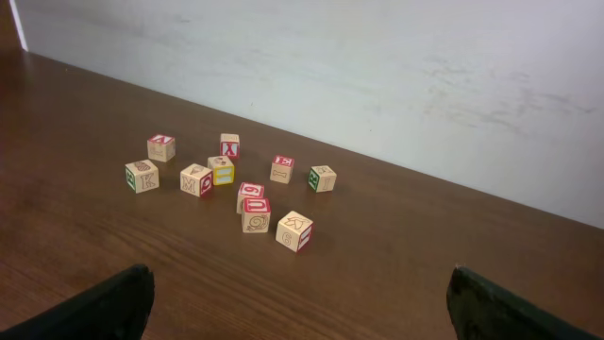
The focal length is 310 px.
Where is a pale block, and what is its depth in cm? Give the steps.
Location: (142, 170)
Endpoints: (127, 179), (157, 173)
Span in the image = √((157 - 127)² + (179 - 173)²) = 31 px
Actual span ≈ 3.8 cm
Distance from the camera = focal length · actual span / span in the image = 310 · 3.8 / 31 = 38.0 cm
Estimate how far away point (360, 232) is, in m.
0.41
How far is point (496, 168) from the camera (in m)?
0.56
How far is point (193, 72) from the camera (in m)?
0.70
